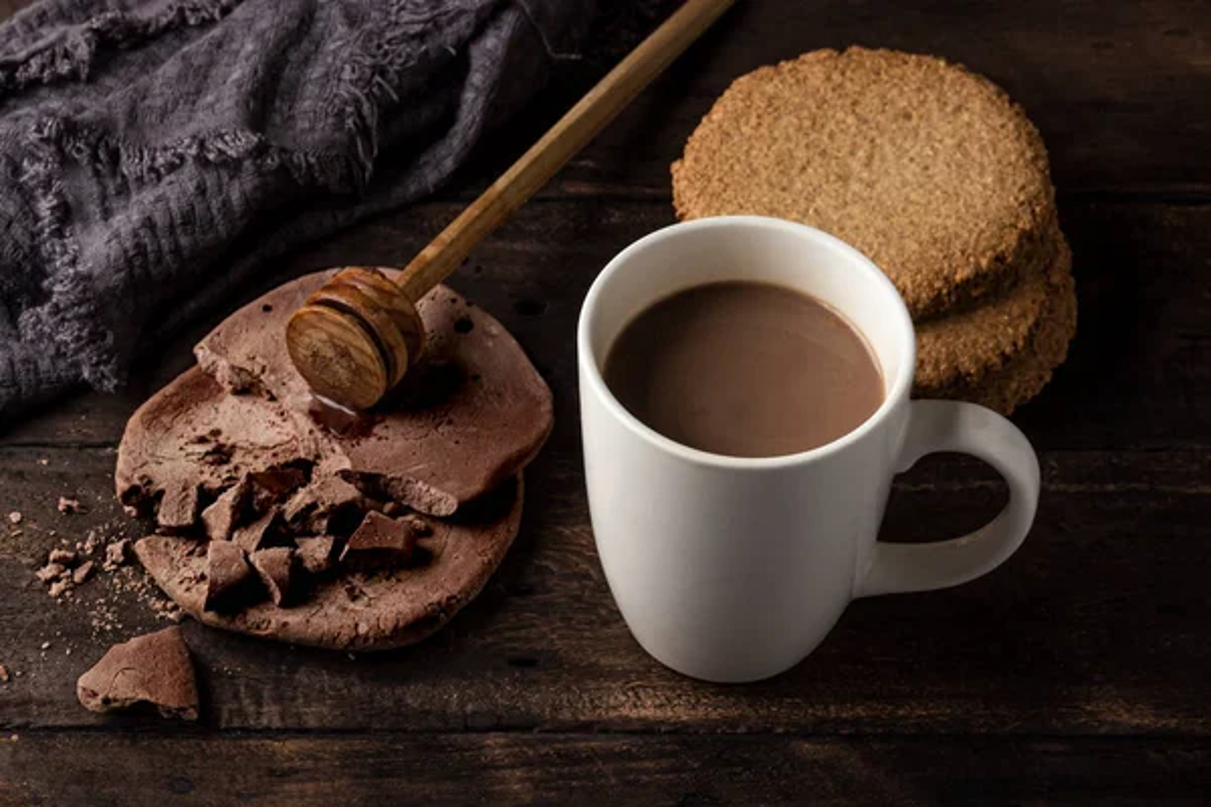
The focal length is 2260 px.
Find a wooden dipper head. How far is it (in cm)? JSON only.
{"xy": [356, 337], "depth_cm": 61.9}
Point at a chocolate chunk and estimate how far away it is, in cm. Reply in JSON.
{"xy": [358, 594], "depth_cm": 60.4}
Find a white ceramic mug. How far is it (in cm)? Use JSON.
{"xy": [772, 515], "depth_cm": 52.6}
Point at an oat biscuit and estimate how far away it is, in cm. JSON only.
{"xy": [883, 166], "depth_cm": 65.9}
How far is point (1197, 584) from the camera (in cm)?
61.2
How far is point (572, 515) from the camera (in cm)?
63.3
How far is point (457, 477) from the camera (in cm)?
61.9
